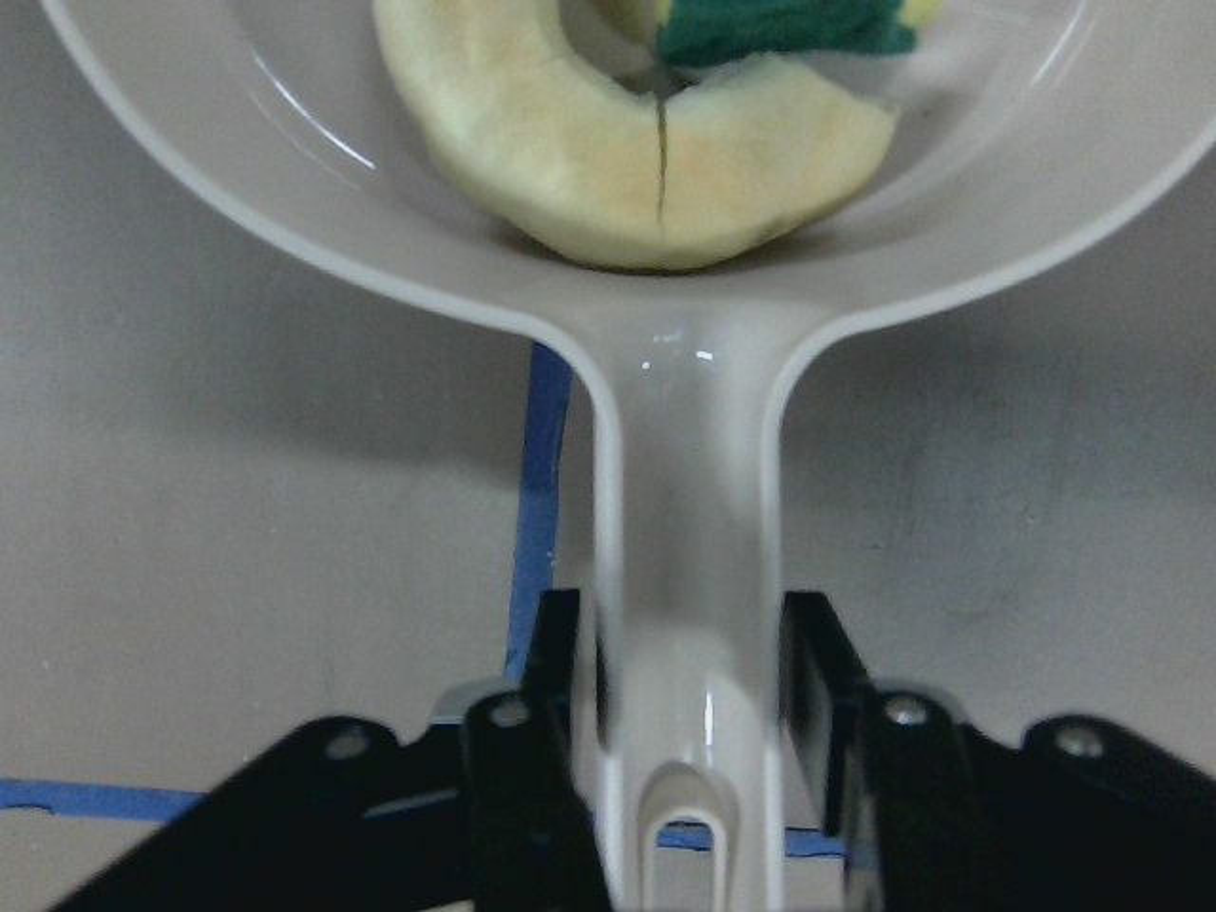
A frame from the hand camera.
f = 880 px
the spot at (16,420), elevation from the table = 0 centimetres.
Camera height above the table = 21 centimetres.
